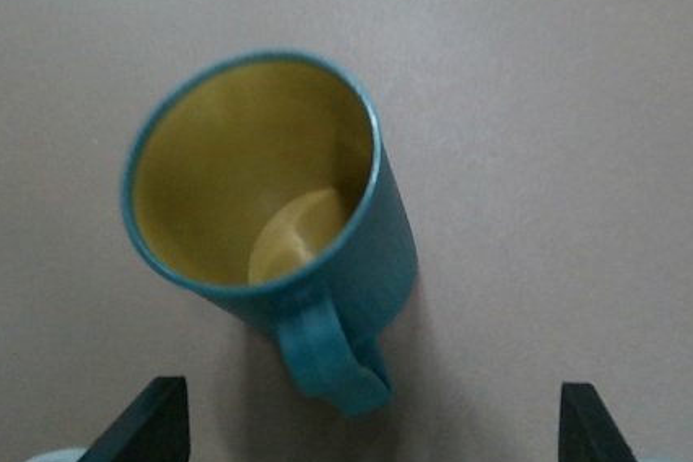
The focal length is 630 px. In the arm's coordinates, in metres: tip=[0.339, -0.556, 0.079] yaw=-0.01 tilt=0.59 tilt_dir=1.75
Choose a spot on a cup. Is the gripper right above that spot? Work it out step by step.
Cup: at (272, 204)
Going straight down, the gripper lands at: (418, 444)
Gap right in the picture ≈ -0.059 m
Gap up in the picture ≈ 0.096 m
Picture right, in the arm's axes = (cos(yaw), sin(yaw)) = (cos(-0.01), sin(-0.01)) = (1.000, -0.010)
Picture up, in the arm's axes = (-sin(yaw), cos(yaw)) = (0.010, 1.000)
Move = gap right · picture right + gap up · picture up = -0.059 · (1.000, -0.010) + 0.096 · (0.010, 1.000) = (-0.058, 0.097) m
Target = tip + move = (0.339, -0.556) + (-0.058, 0.097) = (0.281, -0.459) m
Length of the move = √((-0.058)² + 0.097²) = 0.113 m
Lined up (within 0.02 m)? 0.113 ≥ 0.02, so no
